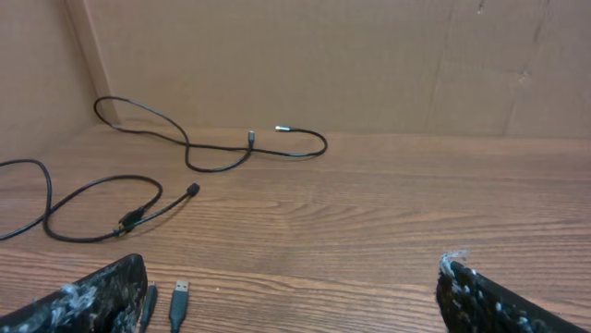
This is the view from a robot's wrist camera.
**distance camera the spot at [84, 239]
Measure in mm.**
About 351 mm

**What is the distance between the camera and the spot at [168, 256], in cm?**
About 32.7 cm

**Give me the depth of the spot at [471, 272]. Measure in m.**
About 0.081 m

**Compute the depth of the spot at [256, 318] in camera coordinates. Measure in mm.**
About 262 mm

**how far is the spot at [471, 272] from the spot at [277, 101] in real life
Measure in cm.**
About 55.6 cm

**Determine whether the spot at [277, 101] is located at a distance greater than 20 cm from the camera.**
Yes

